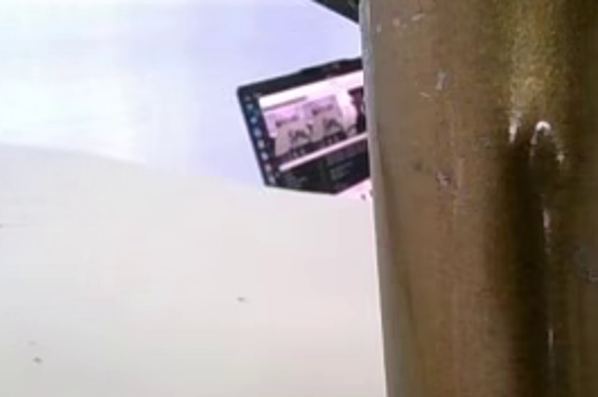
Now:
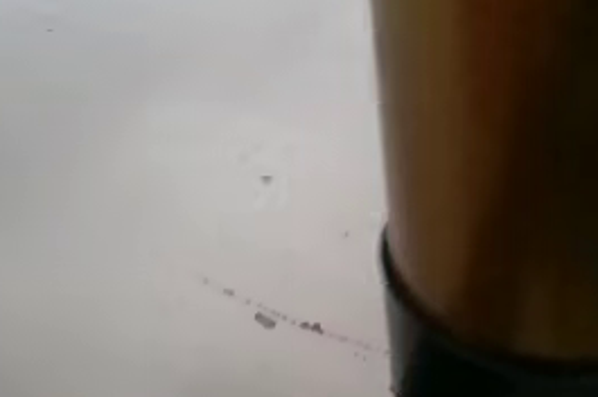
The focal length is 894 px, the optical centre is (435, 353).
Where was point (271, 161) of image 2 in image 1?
out of view
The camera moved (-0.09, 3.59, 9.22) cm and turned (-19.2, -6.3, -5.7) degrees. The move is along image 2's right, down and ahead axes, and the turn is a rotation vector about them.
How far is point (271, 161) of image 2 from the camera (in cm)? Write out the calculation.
Same point in image 1: out of view, so can't triangulate
Estimated depth ≈ 19.3 cm
